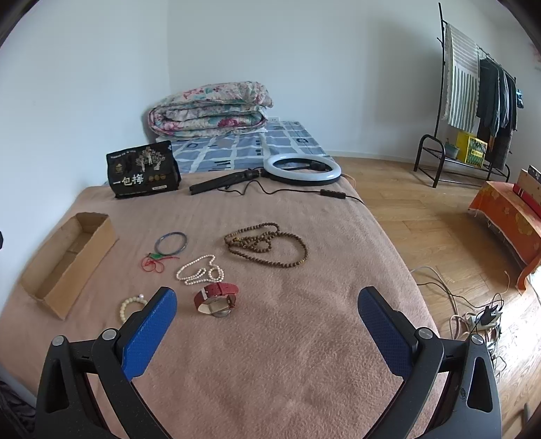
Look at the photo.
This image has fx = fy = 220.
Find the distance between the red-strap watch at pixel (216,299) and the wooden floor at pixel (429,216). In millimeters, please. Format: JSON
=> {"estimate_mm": 1276}
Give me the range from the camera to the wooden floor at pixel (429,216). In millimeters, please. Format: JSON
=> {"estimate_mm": 1022}
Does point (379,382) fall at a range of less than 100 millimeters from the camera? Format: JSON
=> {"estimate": false}
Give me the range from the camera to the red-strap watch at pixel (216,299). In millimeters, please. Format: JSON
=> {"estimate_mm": 262}
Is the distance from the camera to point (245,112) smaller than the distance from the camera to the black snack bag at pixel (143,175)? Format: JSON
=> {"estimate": false}
